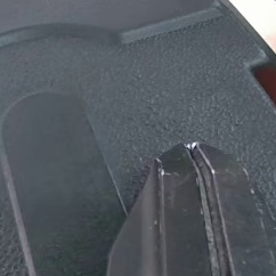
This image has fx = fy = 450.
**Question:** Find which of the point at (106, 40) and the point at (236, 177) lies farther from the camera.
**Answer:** The farther one is the point at (106, 40).

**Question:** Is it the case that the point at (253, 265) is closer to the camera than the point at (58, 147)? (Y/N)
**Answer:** Y

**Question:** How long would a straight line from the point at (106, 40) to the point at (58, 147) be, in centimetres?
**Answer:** Roughly 3.7 cm in a straight line.

